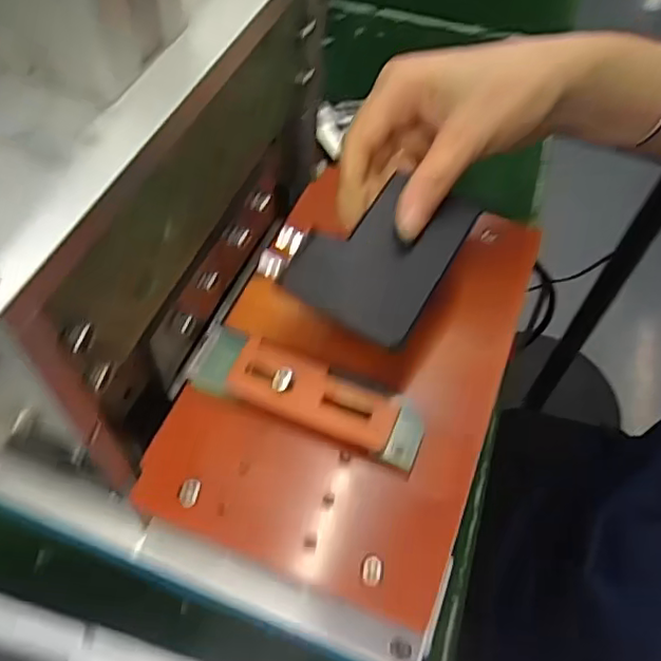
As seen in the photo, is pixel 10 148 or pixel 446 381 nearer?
pixel 10 148

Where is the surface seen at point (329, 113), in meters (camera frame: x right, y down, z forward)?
(0.000, -0.196, 0.577)

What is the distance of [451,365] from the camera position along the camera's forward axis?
1.066ft

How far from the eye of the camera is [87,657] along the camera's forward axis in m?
0.292

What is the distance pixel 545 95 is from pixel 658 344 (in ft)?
2.534

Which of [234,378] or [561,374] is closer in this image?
[234,378]

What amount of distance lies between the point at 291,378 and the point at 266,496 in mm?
54

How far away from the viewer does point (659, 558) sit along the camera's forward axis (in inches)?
10.53

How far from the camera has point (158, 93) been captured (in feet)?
0.707

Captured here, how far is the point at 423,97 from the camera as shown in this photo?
0.298m

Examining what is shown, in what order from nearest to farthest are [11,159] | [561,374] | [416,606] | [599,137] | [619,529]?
[11,159]
[416,606]
[619,529]
[599,137]
[561,374]

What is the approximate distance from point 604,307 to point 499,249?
700 millimetres

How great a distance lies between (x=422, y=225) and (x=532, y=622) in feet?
1.109

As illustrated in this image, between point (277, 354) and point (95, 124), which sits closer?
point (95, 124)

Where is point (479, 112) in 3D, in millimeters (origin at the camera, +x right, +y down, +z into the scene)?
(68, -100, 292)

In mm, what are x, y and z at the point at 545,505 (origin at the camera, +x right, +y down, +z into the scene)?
(175, 143, 522)

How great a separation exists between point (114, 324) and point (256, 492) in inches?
3.93

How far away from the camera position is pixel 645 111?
0.342m

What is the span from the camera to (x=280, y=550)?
273mm

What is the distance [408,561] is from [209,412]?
0.110m

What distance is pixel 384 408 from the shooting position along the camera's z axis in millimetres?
290

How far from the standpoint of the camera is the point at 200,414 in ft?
0.965

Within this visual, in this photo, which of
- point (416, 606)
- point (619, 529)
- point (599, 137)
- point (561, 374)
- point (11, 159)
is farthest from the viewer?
point (561, 374)
